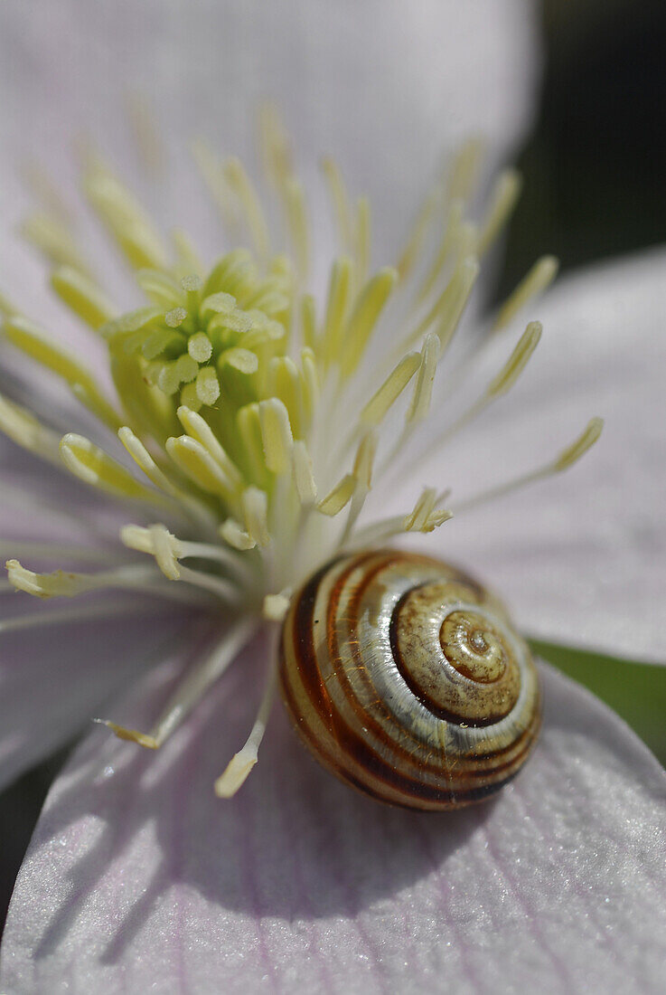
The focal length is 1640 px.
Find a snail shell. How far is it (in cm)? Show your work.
Location: (408, 680)
Edge pixels: (305, 583), (510, 778)
Size in the image = sqrt((510 - 305)**2 + (778 - 583)**2) = 283 px
Actual size ~ 1.1 cm
Depth = focal length * actual size / size in the image = 1640 * 1.1 / 283 = 6.4 cm
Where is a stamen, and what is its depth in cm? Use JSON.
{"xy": [77, 579], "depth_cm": 7.0}
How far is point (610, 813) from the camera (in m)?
0.07
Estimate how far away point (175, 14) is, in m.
0.10
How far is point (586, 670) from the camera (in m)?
0.08
